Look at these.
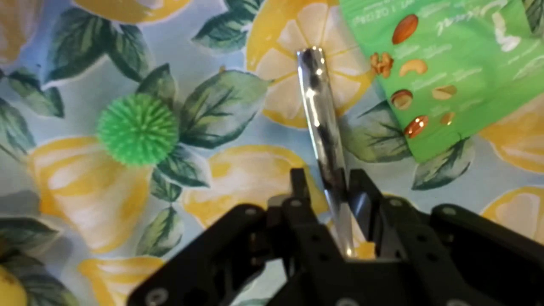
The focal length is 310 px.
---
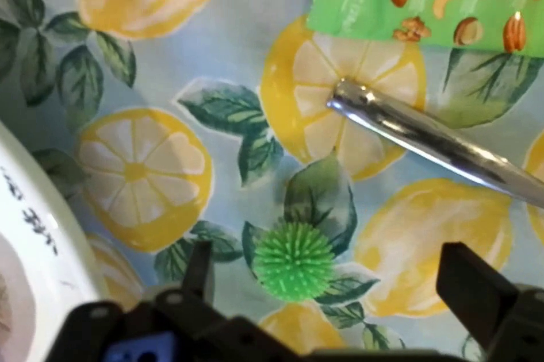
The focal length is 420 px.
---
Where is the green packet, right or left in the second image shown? right
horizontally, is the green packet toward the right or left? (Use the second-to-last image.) right
